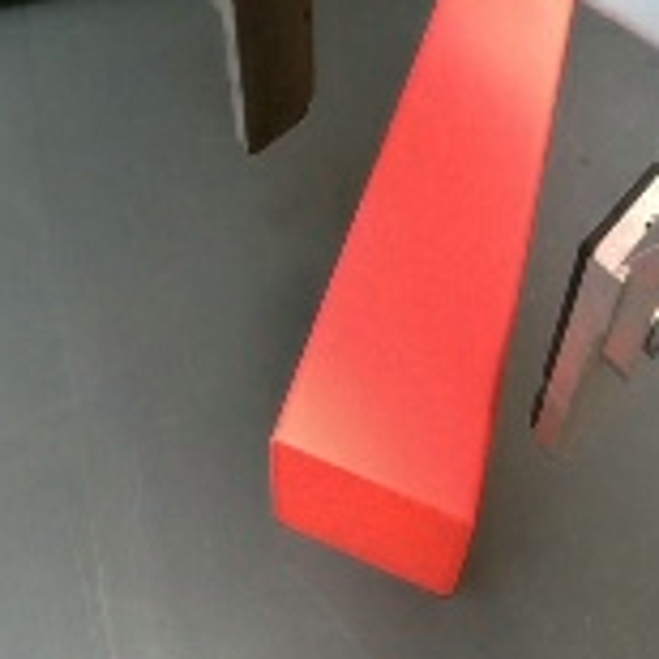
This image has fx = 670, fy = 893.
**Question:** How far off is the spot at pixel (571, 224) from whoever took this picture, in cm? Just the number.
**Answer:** 19.5

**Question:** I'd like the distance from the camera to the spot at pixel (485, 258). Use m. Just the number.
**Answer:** 0.151

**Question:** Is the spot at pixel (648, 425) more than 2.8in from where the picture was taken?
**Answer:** yep

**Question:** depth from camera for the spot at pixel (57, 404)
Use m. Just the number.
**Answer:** 0.159

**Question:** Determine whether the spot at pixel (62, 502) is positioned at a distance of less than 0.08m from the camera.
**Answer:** nope

